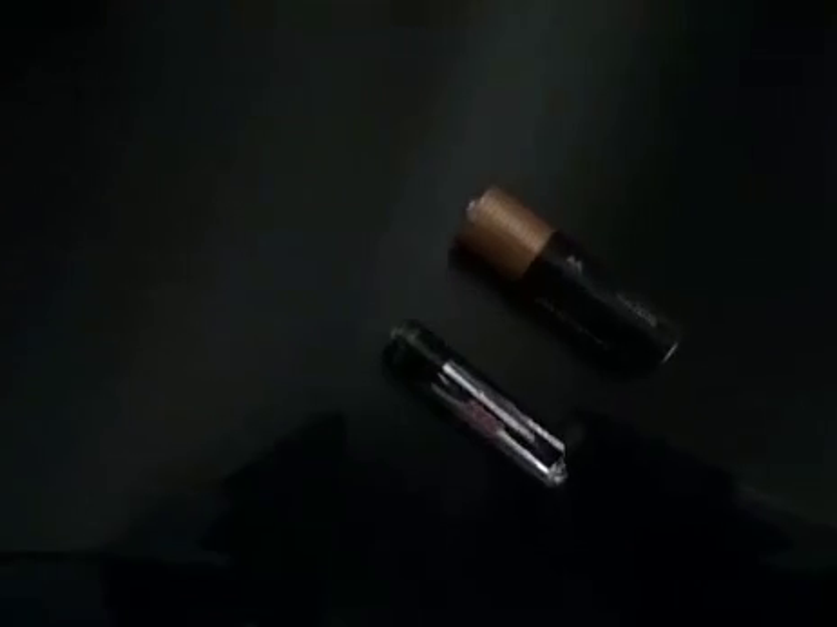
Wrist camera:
- How much more must the gripper move forward for its fingers to be level with the thin silvery battery at <479, 403>? A rough figure will do. Write numbers in words.
- One centimetre
- Distance of the copper-topped dark battery at <562, 292> from the gripper fingertips? A rough figure will do. Write numbers in words.
- Four centimetres
